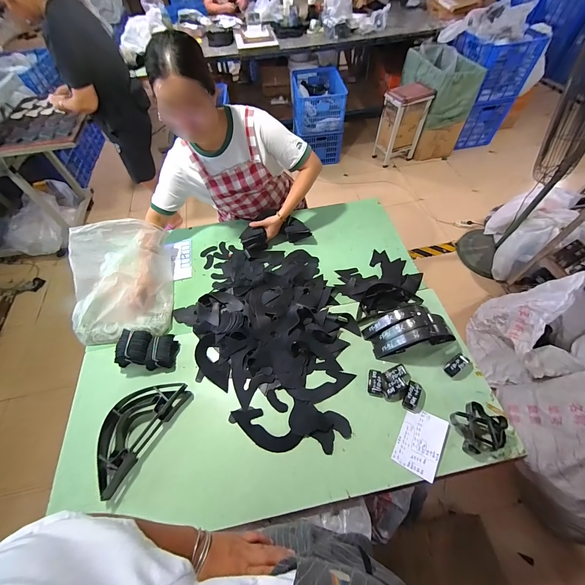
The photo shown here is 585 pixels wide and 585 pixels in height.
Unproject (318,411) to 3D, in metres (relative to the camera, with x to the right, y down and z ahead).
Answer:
(0.072, 0.325, 0.740)

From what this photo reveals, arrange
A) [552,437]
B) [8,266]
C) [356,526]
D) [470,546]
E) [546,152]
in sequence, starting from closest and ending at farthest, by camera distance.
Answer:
[356,526]
[470,546]
[552,437]
[546,152]
[8,266]

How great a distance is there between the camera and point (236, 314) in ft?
2.820

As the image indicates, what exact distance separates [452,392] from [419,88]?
2360 millimetres

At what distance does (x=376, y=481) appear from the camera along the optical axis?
664 mm

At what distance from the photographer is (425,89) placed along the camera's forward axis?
2.116 m

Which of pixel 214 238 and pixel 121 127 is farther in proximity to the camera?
pixel 121 127

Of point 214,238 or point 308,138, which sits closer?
point 214,238

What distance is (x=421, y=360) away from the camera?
0.823 m

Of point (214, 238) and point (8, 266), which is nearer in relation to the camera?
point (214, 238)

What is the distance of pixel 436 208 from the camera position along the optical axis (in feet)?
7.331

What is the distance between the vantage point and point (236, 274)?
103.1 centimetres

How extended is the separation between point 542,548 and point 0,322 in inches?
116.66

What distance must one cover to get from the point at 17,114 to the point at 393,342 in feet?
8.247

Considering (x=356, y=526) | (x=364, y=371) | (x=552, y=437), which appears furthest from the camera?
(x=552, y=437)

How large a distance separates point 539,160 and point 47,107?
2.856 metres

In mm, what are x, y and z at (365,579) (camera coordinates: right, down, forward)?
(63, 246, 232)

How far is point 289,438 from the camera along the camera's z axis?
28.08 inches

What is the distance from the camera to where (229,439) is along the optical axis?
727 mm

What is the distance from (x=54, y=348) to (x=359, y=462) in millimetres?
1855

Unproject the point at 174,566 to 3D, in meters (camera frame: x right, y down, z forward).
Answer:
(-0.097, 0.227, 0.223)

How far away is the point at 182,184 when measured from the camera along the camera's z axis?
3.286 feet

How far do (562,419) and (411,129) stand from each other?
228.9 centimetres
